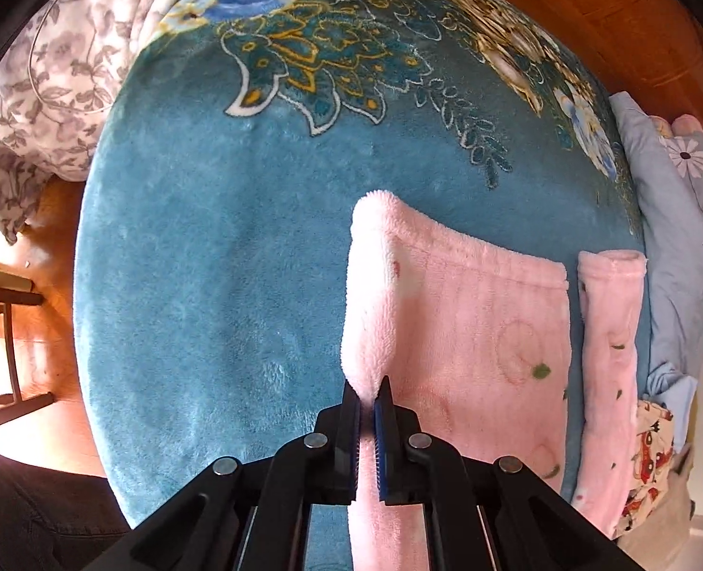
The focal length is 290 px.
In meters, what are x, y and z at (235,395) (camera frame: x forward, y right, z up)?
(0.115, -0.051, -0.047)

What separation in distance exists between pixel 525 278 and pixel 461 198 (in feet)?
0.214

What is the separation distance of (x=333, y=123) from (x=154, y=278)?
0.122 metres

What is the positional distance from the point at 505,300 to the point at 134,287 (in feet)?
0.640

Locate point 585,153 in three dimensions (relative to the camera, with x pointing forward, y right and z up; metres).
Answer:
(0.286, 0.329, 0.197)

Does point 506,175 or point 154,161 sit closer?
point 154,161

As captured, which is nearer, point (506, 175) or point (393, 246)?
point (393, 246)

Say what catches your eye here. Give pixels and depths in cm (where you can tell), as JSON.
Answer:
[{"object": "grey floral pillow", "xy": [38, 90]}, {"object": "wooden headboard", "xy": [619, 33]}, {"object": "patterned cloth", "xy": [652, 451]}, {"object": "teal flowered blanket", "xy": [214, 280], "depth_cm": 11.8}, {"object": "pink fleece garment", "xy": [476, 332], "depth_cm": 14.7}, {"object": "light blue quilt", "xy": [676, 237]}]

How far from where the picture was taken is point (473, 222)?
0.568 feet

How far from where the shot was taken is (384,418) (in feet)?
0.292

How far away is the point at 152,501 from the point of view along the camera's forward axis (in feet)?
0.303

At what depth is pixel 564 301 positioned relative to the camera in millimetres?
166

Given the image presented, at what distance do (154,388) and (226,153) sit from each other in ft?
0.376

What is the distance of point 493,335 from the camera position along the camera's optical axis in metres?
0.151

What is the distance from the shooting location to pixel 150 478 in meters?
0.095

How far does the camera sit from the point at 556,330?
164mm

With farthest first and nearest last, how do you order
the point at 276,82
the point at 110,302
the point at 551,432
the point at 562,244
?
the point at 562,244 > the point at 551,432 > the point at 276,82 > the point at 110,302

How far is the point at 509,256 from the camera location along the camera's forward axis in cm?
15.8
